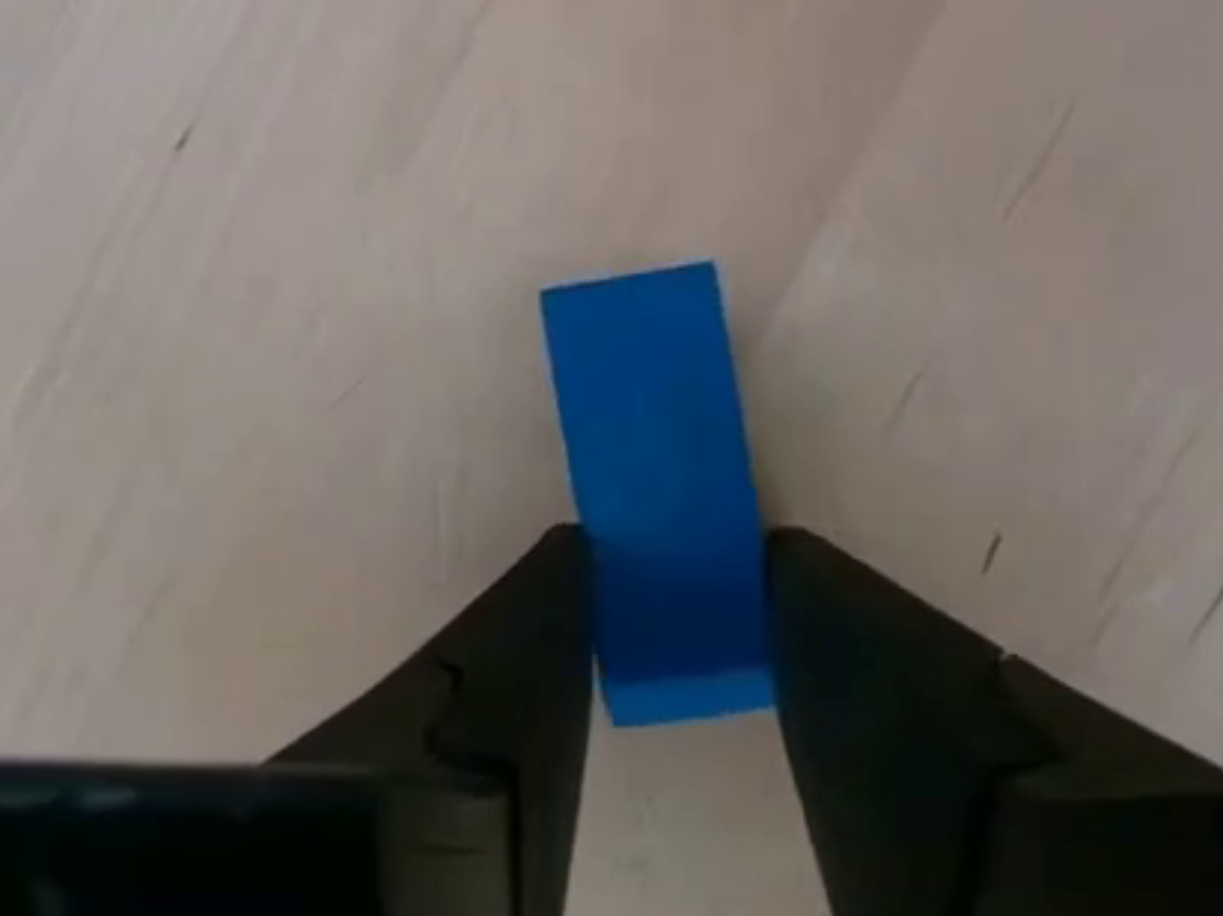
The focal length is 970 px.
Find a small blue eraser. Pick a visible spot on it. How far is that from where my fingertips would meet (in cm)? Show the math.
Where the fingertips would meet: pixel (663, 558), depth ≈ 11.0 cm
Small blue eraser: pixel (635, 325), depth ≈ 9.9 cm
Forward = object depth - fingertip depth = 9.9 - 11.0 = -1.1 cm
Right of the fingertips ≈ -0.4 cm
Down from the fingertips ≈ -2.6 cm
Distance = √(forward² + right² + down²) = √((-1.1)² + (-0.4)² + (-2.6)²) = 2.9 cm
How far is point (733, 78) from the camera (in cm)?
10.0
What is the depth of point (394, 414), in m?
0.103
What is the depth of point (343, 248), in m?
0.103
